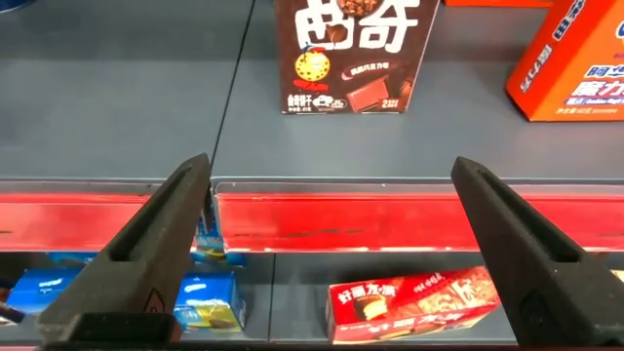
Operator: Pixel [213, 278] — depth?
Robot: 18.1 inches
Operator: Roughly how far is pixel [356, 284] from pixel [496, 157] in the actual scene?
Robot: 12.3 inches
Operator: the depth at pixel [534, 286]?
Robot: 3.1 inches
